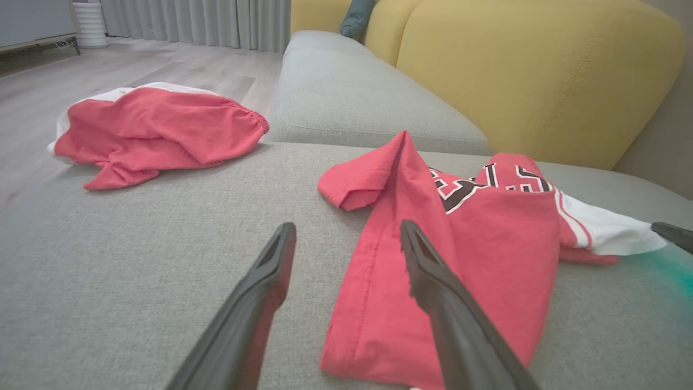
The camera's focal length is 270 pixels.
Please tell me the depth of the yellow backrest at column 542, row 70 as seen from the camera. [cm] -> Its depth is about 57.8 centimetres.
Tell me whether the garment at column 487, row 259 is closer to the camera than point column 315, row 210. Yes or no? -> yes
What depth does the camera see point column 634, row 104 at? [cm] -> Roughly 55.1 centimetres from the viewpoint.
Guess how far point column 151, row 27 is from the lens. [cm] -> The camera is 290.2 centimetres from point column 151, row 27.
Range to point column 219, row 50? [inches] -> Roughly 114.6 inches.
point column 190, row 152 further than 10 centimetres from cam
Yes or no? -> yes
